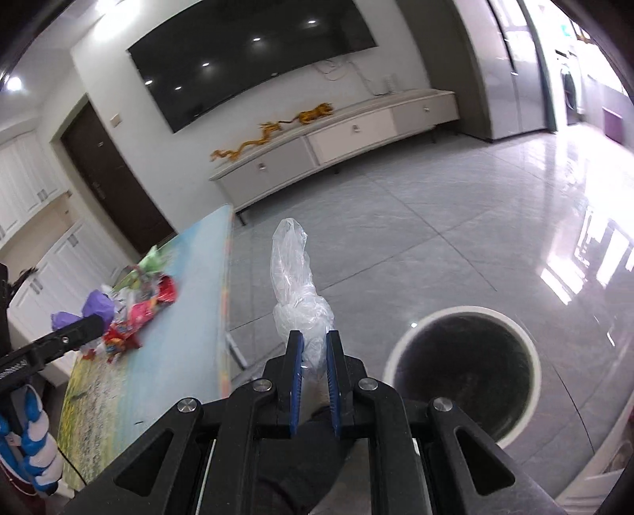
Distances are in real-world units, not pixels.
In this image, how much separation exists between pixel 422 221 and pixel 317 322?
97.1cm

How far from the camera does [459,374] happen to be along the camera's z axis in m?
0.42

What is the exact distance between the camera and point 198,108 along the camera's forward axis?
1210 mm

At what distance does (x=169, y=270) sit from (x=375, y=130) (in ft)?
4.91

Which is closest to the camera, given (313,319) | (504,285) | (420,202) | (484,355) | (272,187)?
(313,319)

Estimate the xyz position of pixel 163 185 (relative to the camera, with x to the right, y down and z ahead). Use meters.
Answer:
(-1.164, -0.708, 1.543)

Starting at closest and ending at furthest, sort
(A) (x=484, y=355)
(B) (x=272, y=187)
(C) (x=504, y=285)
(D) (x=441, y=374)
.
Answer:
1. (A) (x=484, y=355)
2. (D) (x=441, y=374)
3. (C) (x=504, y=285)
4. (B) (x=272, y=187)

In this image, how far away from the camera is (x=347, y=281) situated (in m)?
0.88

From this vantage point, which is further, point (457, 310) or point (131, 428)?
point (457, 310)

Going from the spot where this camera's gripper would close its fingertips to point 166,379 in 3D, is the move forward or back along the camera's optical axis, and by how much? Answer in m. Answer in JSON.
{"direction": "forward", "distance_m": 0.102}

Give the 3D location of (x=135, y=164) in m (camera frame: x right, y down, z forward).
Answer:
(-1.376, -0.867, 1.366)

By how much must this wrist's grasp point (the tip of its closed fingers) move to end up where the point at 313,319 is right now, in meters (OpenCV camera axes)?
(-0.001, -0.012, 0.008)

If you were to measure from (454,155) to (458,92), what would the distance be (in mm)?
574

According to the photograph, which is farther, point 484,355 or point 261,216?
point 261,216

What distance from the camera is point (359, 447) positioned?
47.8 cm

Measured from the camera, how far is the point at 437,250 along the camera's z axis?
31.91 inches

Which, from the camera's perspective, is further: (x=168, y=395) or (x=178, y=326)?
(x=178, y=326)

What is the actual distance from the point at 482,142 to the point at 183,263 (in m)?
1.96

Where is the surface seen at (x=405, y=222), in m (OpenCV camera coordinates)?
(0.402, -0.233, 0.986)

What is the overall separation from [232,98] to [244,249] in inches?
42.18

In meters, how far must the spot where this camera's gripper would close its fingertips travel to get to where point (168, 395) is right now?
0.21

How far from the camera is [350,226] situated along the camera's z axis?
111.7cm

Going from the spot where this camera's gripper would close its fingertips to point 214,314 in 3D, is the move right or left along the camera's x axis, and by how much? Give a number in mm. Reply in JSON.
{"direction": "left", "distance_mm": 121}

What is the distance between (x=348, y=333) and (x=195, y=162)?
62.82 inches

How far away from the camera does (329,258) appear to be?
1.02 m

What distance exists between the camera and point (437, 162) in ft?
4.13

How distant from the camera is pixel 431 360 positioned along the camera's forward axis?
420mm
